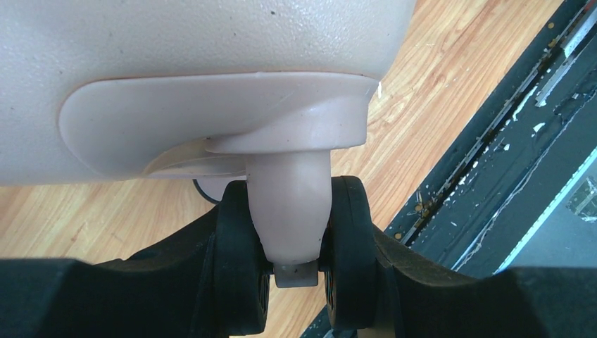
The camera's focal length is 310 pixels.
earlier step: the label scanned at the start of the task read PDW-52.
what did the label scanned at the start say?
the label read PDW-52.
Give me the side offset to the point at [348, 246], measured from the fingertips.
1.4 cm to the right
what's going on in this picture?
a black gripper is closed around a pale, rounded part sticking out from a larger pale object, above a wood-grain surface.
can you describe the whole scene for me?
a large, pale, smooth object with a raised rounded panel fills the upper left, and a part sticking out of it sits between two black gripper fingers. below is a light brown wood-grain surface. on the right there's a dark, scuffed strip with pale chips and scratches, and a greyish area beyond it.
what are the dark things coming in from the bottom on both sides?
the gripper's black fingers
